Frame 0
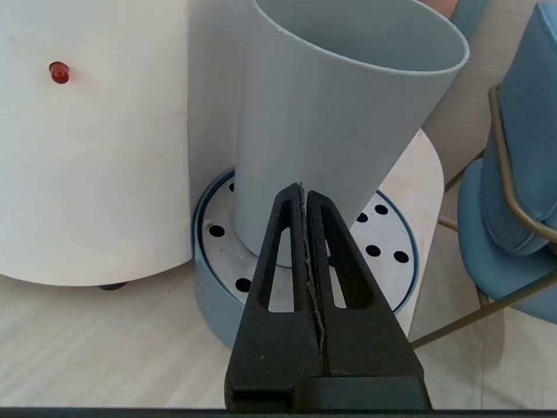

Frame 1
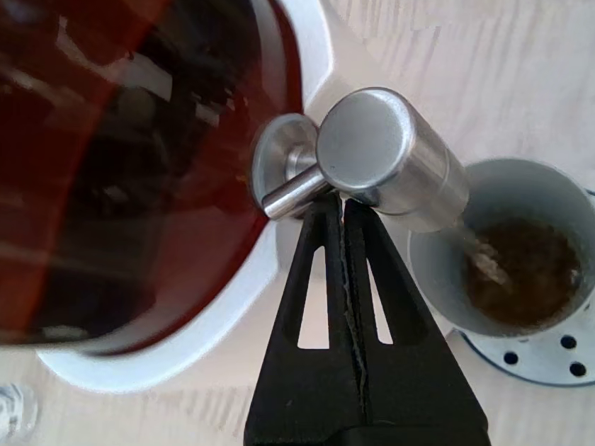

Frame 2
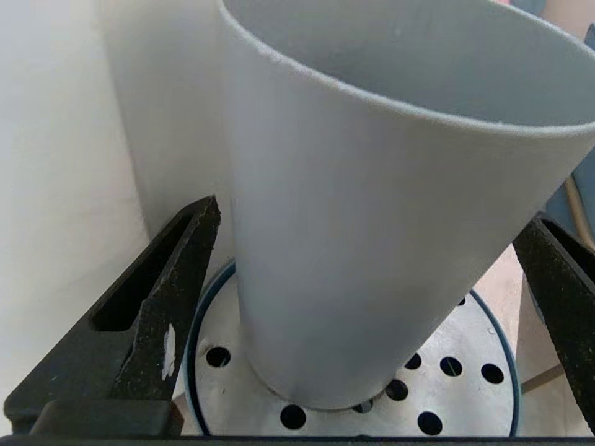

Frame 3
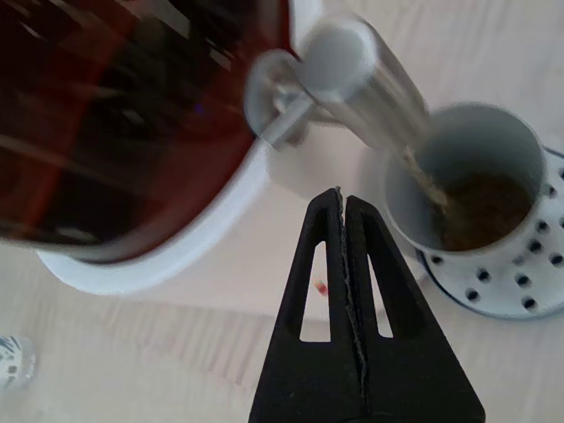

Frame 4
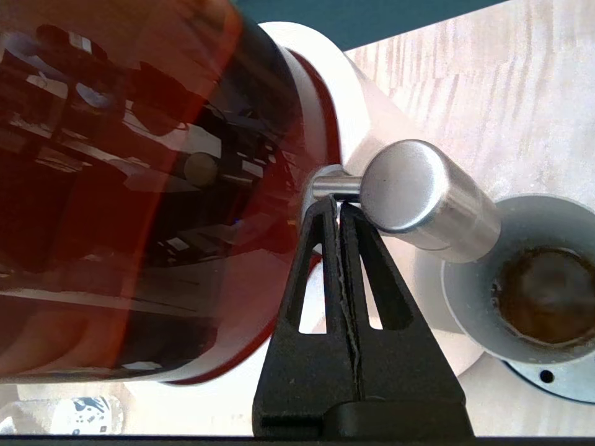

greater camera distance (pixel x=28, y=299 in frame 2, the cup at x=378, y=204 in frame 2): pixel x=28, y=299 in frame 2
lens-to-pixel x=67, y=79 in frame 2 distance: 7.4 cm
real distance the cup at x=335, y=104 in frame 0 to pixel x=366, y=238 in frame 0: 11.2 cm
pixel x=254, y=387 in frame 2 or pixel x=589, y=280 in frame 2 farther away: pixel x=254, y=387 in frame 2
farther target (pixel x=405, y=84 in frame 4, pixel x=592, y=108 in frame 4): pixel x=405, y=84 in frame 4
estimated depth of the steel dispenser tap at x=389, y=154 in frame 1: 9.5 cm
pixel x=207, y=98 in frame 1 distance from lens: 14.2 cm
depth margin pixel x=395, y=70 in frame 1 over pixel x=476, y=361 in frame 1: 10.2 cm
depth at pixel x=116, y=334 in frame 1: 16.6 cm
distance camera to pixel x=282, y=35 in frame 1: 16.9 cm
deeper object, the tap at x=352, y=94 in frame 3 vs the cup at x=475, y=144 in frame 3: the cup
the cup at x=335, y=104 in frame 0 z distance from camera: 11.1 cm
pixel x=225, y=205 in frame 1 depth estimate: 15.2 cm
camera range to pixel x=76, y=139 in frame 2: 8.1 cm
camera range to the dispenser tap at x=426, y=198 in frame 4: 8.8 cm
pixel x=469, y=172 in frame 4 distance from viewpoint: 37.0 cm
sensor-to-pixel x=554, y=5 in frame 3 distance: 36.0 cm
